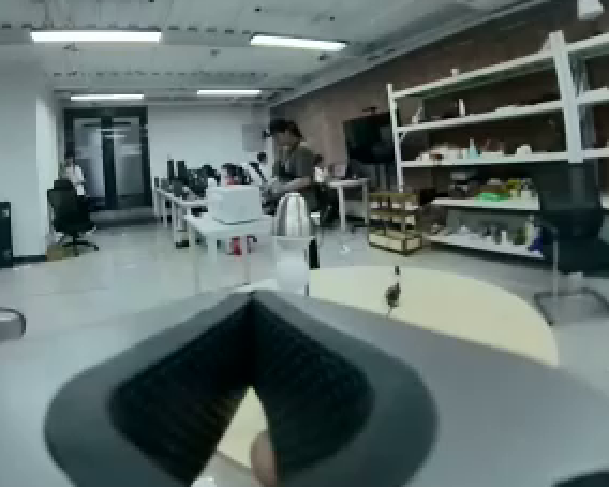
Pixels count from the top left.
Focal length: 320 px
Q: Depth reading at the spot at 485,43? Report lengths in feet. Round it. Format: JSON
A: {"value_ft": 10}
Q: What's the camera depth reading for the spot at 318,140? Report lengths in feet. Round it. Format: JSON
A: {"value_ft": 19}
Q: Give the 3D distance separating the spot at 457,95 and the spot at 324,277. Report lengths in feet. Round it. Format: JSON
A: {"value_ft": 11}
